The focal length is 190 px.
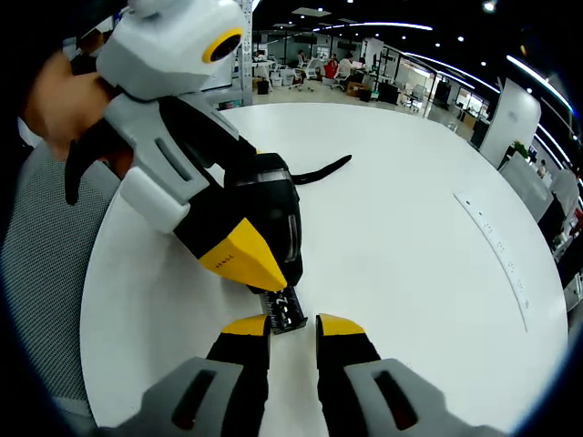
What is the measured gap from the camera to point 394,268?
165 millimetres

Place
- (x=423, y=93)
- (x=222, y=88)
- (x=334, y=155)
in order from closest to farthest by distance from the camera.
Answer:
1. (x=334, y=155)
2. (x=222, y=88)
3. (x=423, y=93)

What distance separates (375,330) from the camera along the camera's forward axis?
12.7cm

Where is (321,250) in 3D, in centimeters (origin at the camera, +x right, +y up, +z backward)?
(2.3, -2.4, -17.4)

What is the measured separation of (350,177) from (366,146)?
0.123 metres

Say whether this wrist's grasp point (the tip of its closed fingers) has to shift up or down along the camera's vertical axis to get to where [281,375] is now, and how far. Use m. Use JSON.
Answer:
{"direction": "down", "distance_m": 0.044}

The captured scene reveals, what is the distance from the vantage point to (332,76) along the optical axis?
3865 millimetres

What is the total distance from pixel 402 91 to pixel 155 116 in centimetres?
579.0

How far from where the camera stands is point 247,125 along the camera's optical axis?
363mm

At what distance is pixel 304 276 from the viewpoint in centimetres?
15.7

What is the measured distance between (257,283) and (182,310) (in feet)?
0.285

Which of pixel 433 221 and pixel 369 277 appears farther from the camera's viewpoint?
pixel 433 221

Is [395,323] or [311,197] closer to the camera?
[395,323]

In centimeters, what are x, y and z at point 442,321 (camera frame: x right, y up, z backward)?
(14.0, -9.3, -12.6)

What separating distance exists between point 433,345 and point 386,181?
8.70 inches

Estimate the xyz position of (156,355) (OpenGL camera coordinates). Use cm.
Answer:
(-11.3, -10.6, -9.6)

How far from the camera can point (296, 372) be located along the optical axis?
10.6 centimetres

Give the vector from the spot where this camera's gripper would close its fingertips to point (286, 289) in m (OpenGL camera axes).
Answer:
(-0.011, 0.015, -0.007)

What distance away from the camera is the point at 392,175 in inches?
10.47

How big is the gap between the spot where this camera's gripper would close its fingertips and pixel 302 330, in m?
0.017

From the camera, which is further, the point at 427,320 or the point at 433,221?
the point at 433,221

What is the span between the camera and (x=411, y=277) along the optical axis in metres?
0.158

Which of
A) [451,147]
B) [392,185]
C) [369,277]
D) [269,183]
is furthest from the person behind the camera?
[451,147]

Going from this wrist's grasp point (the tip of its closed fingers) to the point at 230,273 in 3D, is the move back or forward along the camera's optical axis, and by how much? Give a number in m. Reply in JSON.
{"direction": "back", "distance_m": 0.034}

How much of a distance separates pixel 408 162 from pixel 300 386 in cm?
37.2

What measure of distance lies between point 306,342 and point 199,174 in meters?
0.129

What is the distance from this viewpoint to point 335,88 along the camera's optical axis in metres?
4.005
